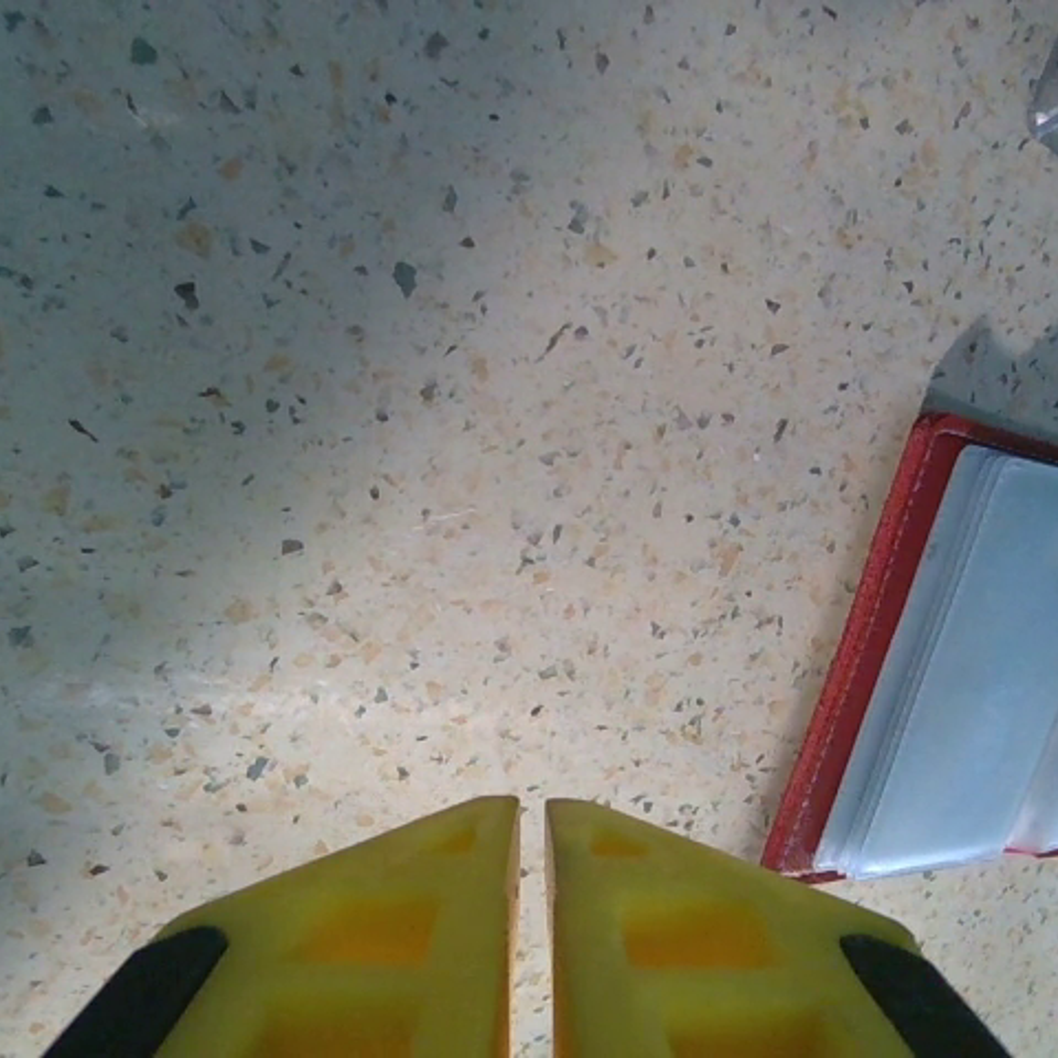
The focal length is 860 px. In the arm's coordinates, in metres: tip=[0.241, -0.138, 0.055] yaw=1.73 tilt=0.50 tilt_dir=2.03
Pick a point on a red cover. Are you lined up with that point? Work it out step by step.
Red cover: at (940, 435)
Going straight down, the gripper lands at: (394, 663)
Offset right in the image ≈ 0.105 m
Offset up in the image ≈ 0.027 m
Image right, in the arm's axes = (cos(yaw), sin(yaw)) = (cos(1.73), sin(1.73)) = (-0.159, 0.987)
Image up, in the arm's axes = (-sin(yaw), cos(yaw)) = (-0.987, -0.159)
Move = offset right × image right + offset up × image up = 0.105 × (-0.159, 0.987) + 0.027 × (-0.987, -0.159) = (-0.043, 0.099) m
Target = tip + move = (0.241, -0.138) + (-0.043, 0.099) = (0.198, -0.039) m
Length of the move = √((-0.043)² + 0.099²) = 0.108 m
Lined up (within 0.02 m)? 0.108 ≥ 0.02, so no
